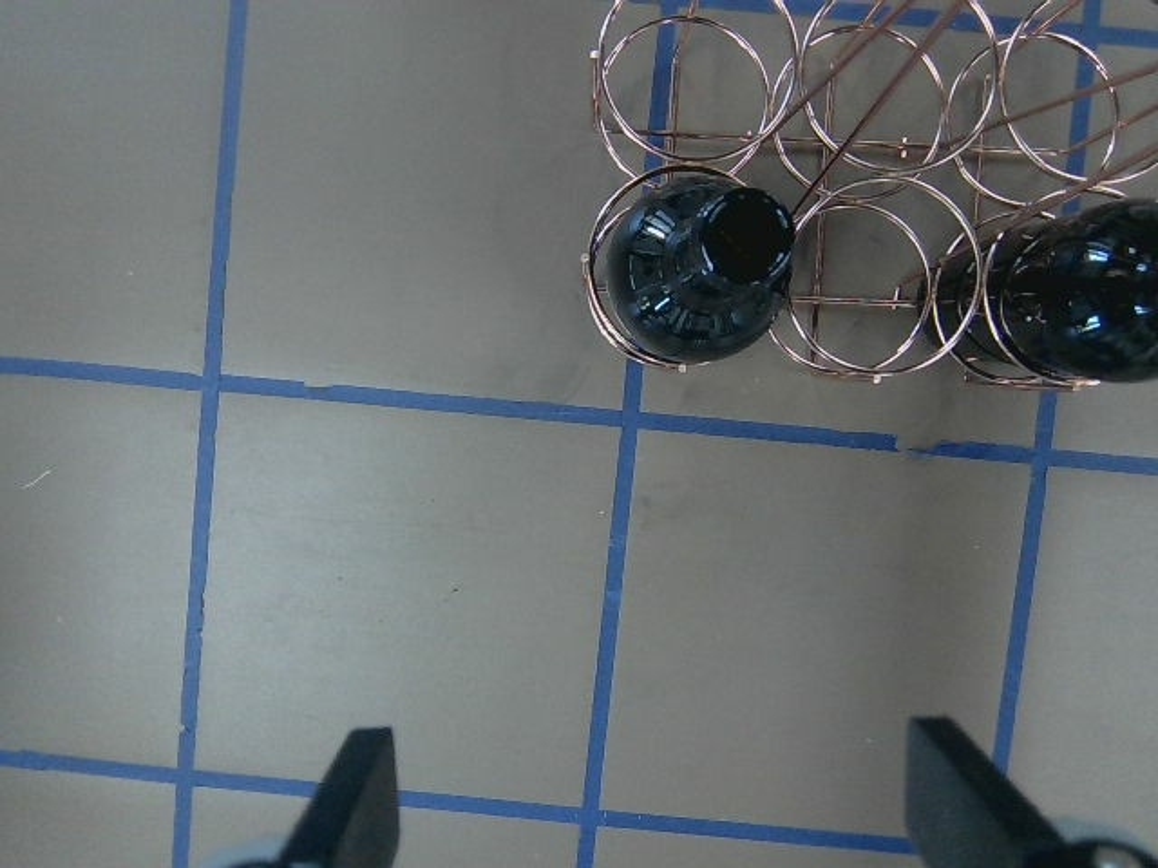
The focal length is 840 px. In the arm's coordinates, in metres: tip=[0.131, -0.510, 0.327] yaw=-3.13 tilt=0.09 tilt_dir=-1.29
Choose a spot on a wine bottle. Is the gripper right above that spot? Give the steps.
Wine bottle: at (701, 252)
Spot straight below the gripper: (620, 528)
Offset right in the image ≈ 0.020 m
Offset up in the image ≈ 0.108 m
Image right, in the arm's axes = (cos(yaw), sin(yaw)) = (cos(-3.13), sin(-3.13)) = (-1.000, -0.012)
Image up, in the arm's axes = (-sin(yaw), cos(yaw)) = (0.012, -1.000)
Move = offset right × image right + offset up × image up = 0.020 × (-1.000, -0.012) + 0.108 × (0.012, -1.000) = (-0.019, -0.108) m
Target = tip + move = (0.131, -0.510) + (-0.019, -0.108) = (0.112, -0.618) m
Distance to move = √((-0.019)² + (-0.108)²) = 0.110 m
Lined up (within 0.02 m)? 0.110 ≥ 0.02, so no
